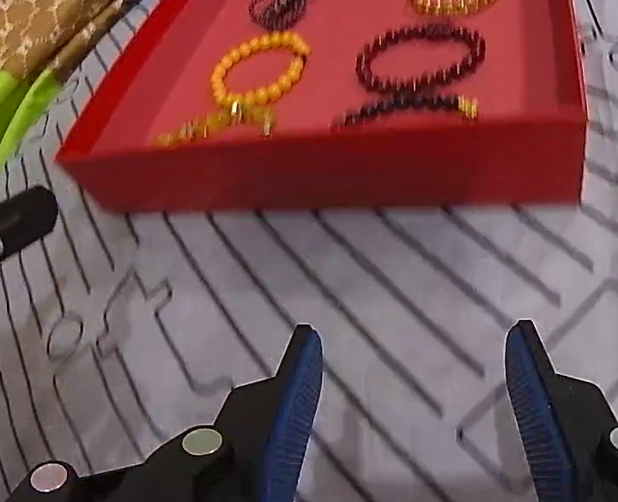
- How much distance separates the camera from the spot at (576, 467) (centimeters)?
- 6.9cm
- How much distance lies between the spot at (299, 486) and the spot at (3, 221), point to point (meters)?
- 0.132m
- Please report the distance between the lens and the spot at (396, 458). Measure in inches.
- 6.4in
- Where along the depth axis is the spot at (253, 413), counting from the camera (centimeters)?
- 9.3cm
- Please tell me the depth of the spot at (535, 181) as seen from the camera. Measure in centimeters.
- 17.7cm
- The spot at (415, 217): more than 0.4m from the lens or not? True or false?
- false
